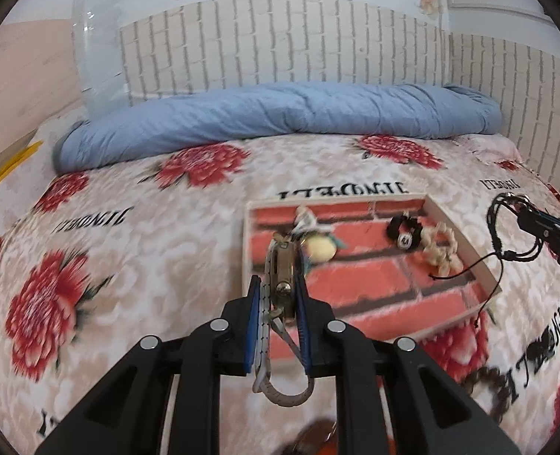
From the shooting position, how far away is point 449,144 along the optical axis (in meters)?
0.70

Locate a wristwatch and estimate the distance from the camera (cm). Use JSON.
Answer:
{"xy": [283, 272], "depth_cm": 10.8}

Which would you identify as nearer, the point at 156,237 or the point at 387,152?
the point at 156,237

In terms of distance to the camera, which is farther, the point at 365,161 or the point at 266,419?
the point at 365,161

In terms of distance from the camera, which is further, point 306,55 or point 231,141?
point 306,55

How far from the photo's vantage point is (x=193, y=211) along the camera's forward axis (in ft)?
1.27

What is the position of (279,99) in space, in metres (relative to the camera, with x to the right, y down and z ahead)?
(0.000, -0.404, 0.647)

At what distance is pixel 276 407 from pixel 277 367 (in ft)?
0.14

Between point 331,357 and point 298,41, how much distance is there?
1176mm

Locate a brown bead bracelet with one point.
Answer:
(493,383)

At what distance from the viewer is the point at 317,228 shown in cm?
27.6

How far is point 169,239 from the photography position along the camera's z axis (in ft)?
1.10

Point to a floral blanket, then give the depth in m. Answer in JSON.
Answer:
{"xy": [129, 249], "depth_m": 0.315}

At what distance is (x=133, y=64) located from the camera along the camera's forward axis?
2.381 ft

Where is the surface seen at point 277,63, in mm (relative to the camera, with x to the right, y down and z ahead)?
(-9, -766, 873)

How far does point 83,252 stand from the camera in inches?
12.00

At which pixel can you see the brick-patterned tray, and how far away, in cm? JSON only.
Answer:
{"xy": [459, 231], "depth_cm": 28.4}

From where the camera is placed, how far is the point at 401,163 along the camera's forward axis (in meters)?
0.52

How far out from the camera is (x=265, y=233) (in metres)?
0.34

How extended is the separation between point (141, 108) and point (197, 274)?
739 mm

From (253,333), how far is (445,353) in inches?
9.73
